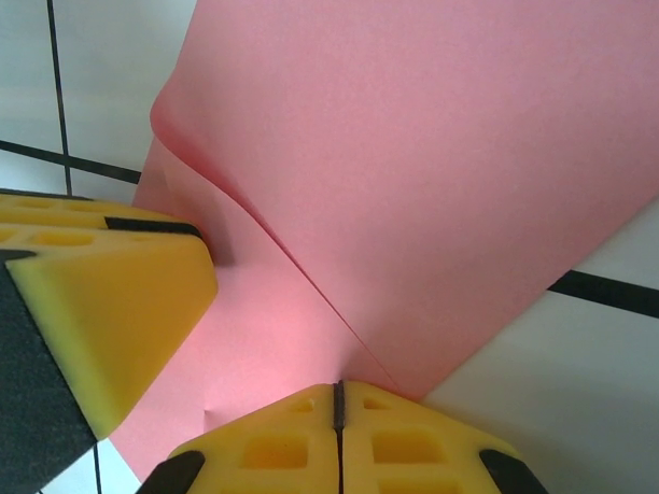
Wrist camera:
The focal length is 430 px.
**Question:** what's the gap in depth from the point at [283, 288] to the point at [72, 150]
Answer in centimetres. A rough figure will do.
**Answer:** 5cm

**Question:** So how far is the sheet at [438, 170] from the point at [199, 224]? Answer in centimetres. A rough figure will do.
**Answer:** 7cm

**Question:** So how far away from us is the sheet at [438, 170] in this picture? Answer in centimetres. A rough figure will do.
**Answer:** 7cm

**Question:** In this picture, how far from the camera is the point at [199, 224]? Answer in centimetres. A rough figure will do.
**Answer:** 11cm

